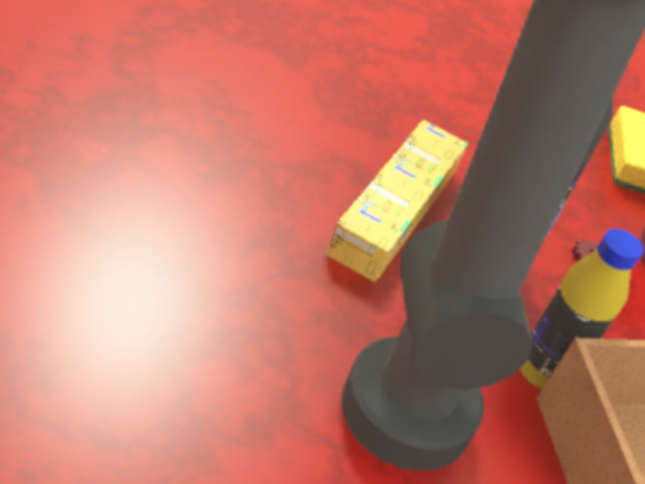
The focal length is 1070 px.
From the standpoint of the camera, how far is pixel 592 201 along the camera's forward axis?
1049 millimetres

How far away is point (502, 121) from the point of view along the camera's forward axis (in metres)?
0.589

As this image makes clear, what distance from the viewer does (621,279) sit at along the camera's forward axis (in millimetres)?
776

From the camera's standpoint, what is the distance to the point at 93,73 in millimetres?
986

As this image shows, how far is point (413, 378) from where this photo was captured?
0.730 meters

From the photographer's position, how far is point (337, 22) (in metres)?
1.159

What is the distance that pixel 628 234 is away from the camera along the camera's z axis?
78.0 centimetres

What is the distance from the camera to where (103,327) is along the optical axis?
2.570ft
